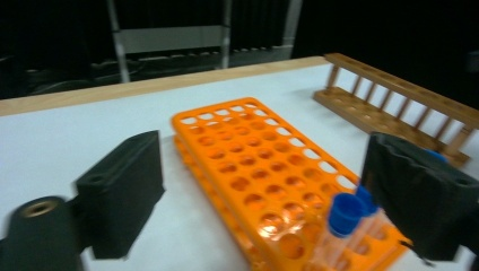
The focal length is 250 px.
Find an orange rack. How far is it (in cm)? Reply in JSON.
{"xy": [270, 177], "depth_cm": 22.4}
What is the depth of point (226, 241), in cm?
22.3
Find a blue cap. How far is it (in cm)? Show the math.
Position in the image: (346, 212)
Edges: (340, 237), (351, 195)
Size in the image = sqrt((351 - 340)^2 + (237 - 195)^2) = 43 px
Real size: about 2.3 cm
Depth = focal length * real size / size in the image = 250 * 2.3 / 43 = 13.4 cm
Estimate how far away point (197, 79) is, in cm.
53.7
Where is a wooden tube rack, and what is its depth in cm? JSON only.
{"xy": [368, 115], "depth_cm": 40.6}
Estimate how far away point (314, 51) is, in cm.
151.7
